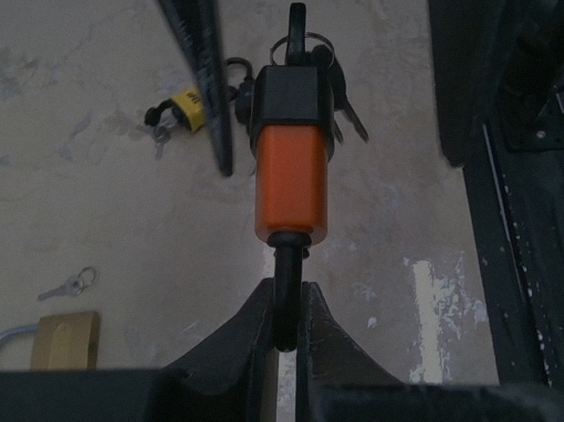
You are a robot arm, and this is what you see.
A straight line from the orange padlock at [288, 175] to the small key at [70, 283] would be 39.6 cm long.
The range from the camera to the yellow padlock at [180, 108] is 49.4 cm.
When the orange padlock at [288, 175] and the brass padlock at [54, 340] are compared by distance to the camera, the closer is the orange padlock.
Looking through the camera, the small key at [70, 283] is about 43.4 cm away.
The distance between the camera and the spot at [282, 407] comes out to 36.3 cm.
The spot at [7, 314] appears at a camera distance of 42.7 cm.
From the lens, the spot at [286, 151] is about 10.8 cm away.
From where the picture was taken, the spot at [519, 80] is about 46.8 cm away.
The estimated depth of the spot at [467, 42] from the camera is 12.7 cm.
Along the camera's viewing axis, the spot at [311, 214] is 10.6 cm out.
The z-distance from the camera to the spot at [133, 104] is 54.4 cm.
